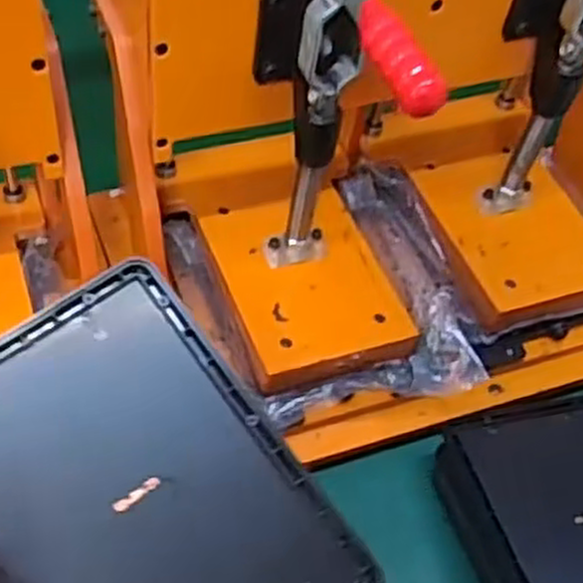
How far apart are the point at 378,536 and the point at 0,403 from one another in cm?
28.7

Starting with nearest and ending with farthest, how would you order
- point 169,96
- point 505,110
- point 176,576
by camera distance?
point 176,576, point 169,96, point 505,110

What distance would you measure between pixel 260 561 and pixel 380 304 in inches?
9.94

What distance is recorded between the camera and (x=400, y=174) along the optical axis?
23.42 inches

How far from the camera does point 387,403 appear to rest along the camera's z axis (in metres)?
0.51

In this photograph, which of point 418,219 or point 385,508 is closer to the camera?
point 385,508

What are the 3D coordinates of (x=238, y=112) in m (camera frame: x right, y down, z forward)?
(-0.031, -0.101, 0.466)

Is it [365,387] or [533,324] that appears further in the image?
[533,324]

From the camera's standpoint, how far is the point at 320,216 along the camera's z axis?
55.4cm

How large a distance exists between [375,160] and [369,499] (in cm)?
25.1

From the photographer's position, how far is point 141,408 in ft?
0.99

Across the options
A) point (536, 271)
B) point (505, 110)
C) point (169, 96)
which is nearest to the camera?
point (169, 96)

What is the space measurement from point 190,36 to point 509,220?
0.27 m

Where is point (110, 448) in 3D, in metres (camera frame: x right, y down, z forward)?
(-0.069, 0.060, 0.296)

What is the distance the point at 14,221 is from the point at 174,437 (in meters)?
0.28

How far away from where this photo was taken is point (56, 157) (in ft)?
1.46

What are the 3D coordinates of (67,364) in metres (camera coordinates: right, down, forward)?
(-0.088, 0.028, 0.304)

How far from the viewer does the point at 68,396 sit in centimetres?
30.0

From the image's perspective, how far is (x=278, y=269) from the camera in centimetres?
52.1

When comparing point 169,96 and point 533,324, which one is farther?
point 533,324

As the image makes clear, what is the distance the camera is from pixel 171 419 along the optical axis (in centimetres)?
30.3

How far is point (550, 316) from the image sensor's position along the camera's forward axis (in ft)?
1.83

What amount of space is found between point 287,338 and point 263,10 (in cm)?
18.3
